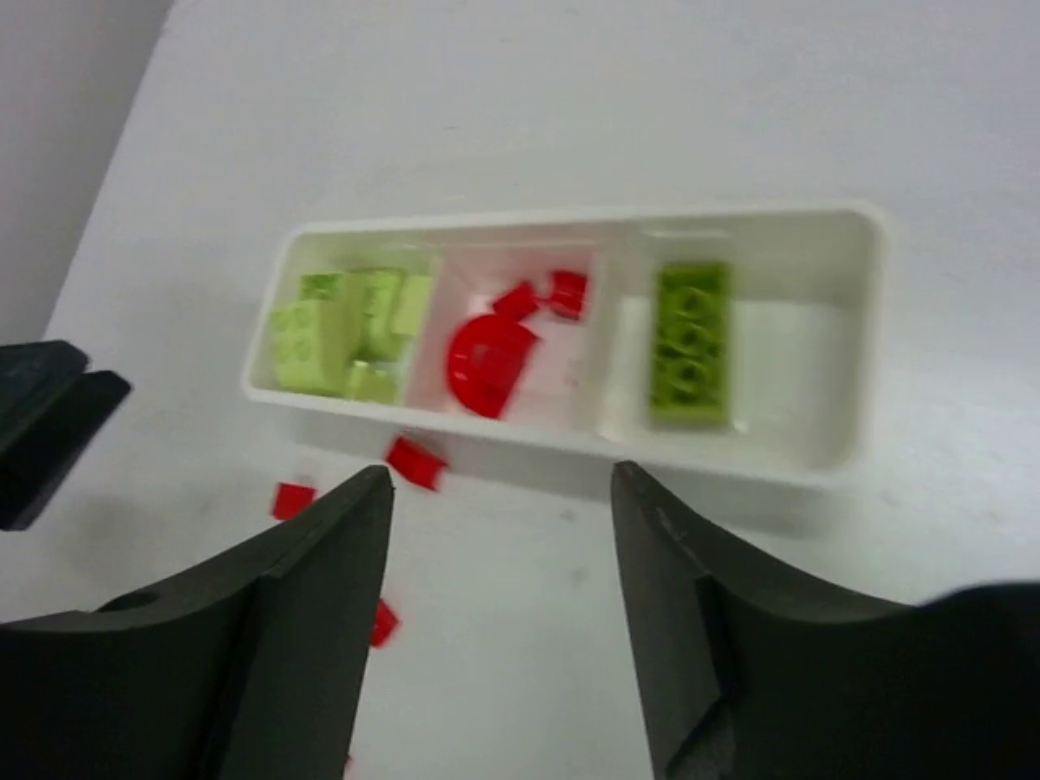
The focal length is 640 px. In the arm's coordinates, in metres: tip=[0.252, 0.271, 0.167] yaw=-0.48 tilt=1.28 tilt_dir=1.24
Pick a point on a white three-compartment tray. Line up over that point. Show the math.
White three-compartment tray: pixel (806, 264)
Going straight down, the gripper lands at: (670, 548)
Error right in the picture: about 0.072 m
Error up in the picture: about 0.098 m
Picture right, in the arm's axes = (cos(yaw), sin(yaw)) = (cos(-0.48), sin(-0.48)) = (0.887, -0.462)
Picture up, in the arm's axes = (-sin(yaw), cos(yaw)) = (0.462, 0.887)
Move = error right * picture right + error up * picture up = 0.072 * (0.887, -0.462) + 0.098 * (0.462, 0.887) = (0.109, 0.054) m
Goal = tip + move = (0.252, 0.271) + (0.109, 0.054) = (0.361, 0.325) m
Length of the move = sqrt(0.109^2 + 0.054^2) = 0.122 m
Already lined up (within 0.02 m)? 0.122 >= 0.02, so no
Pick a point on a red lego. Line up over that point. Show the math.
Red lego: pixel (416, 463)
Going straight down, the gripper lands at: (670, 548)
Error right in the picture: about -0.116 m
Error up in the picture: about 0.047 m
Picture right, in the arm's axes = (cos(yaw), sin(yaw)) = (cos(-0.48), sin(-0.48)) = (0.887, -0.462)
Picture up, in the arm's axes = (-sin(yaw), cos(yaw)) = (0.462, 0.887)
Move = error right * picture right + error up * picture up = -0.116 * (0.887, -0.462) + 0.047 * (0.462, 0.887) = (-0.081, 0.095) m
Goal = tip + move = (0.252, 0.271) + (-0.081, 0.095) = (0.171, 0.366) m
Length of the move = sqrt((-0.081)^2 + 0.095^2) = 0.125 m
Already lined up (within 0.02 m)? 0.125 >= 0.02, so no
